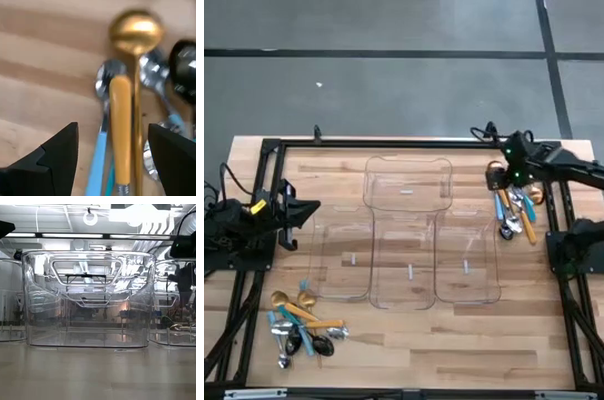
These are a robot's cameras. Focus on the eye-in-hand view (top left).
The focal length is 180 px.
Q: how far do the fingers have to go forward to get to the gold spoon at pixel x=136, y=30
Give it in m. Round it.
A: Still 0.08 m.
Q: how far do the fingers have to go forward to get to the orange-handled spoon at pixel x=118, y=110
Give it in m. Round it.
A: Still 0.06 m.
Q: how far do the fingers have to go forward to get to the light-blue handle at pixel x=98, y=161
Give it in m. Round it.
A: Still 0.05 m.
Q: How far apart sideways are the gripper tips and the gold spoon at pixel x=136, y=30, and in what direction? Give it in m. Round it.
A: 0.02 m right.
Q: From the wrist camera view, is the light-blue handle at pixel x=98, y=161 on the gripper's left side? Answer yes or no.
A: Yes.
